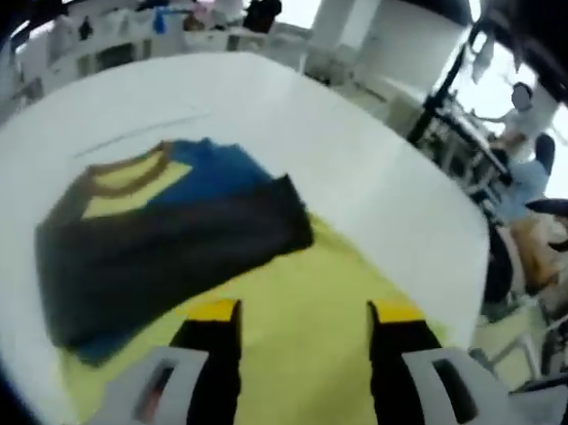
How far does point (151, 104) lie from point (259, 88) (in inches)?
11.06

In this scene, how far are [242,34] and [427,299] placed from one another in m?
2.678

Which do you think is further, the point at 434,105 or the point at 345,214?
the point at 434,105

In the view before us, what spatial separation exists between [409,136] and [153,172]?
836 millimetres

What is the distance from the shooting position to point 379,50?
3373mm

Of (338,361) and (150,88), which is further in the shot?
(150,88)

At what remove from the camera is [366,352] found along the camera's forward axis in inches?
6.46

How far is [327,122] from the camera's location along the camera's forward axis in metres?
0.457

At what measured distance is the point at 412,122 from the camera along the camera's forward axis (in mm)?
1688

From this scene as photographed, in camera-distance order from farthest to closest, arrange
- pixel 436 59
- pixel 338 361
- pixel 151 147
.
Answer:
pixel 436 59 → pixel 151 147 → pixel 338 361

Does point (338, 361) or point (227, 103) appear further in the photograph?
point (227, 103)

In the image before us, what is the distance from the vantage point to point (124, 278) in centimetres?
15.1

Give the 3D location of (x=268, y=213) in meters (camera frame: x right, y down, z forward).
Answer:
(-0.017, 0.000, 0.237)

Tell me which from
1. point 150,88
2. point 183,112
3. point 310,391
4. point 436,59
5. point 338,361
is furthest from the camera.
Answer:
point 436,59

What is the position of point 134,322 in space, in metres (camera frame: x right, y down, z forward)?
(-0.127, 0.090, 0.132)

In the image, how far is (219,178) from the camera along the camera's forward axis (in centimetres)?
25.7

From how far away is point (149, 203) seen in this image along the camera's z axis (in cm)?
21.1

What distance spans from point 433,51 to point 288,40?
10.926 ft

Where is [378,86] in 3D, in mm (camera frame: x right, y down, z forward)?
(1992, -2742, 3842)

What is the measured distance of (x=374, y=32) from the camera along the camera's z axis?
319.0 centimetres

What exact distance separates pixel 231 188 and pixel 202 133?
0.140 metres

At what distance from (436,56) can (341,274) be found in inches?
189.62

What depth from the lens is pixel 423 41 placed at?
8.557 ft
